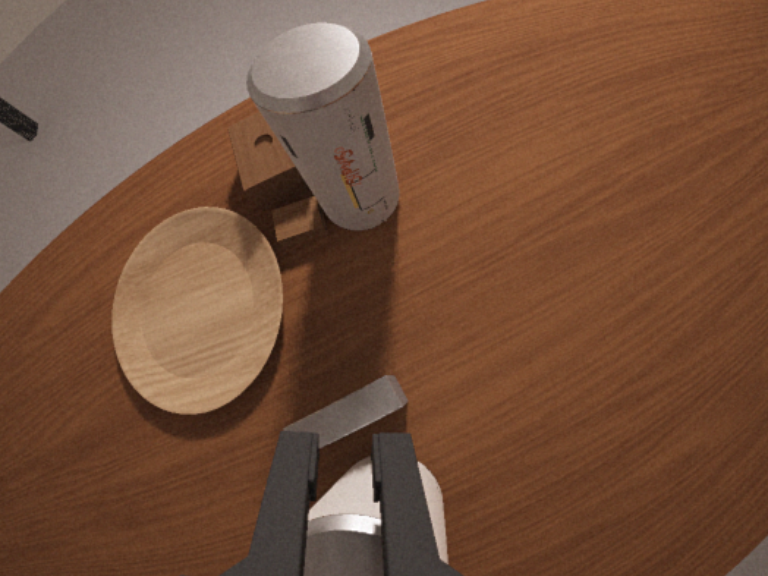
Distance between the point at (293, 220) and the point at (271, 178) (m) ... 0.03
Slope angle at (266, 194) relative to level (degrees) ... 90
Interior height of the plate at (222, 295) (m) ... 0.01
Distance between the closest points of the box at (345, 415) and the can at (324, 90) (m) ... 0.10
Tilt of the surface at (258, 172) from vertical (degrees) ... 90
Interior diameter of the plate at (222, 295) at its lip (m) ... 0.15
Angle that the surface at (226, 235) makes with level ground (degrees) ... 19
